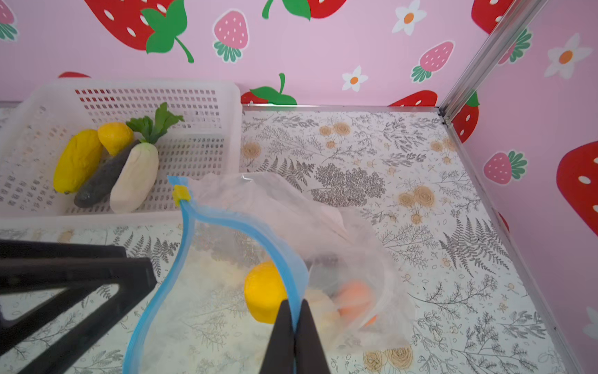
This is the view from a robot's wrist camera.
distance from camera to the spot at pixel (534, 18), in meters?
0.434 m or so.
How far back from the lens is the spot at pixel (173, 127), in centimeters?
I'd say 47.4 cm.
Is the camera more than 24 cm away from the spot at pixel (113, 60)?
yep
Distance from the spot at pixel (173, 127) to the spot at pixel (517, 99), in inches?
Just about 27.5 in.
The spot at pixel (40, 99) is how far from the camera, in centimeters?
Looks like 38.6 cm.
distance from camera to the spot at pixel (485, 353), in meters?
That's 0.348 m.
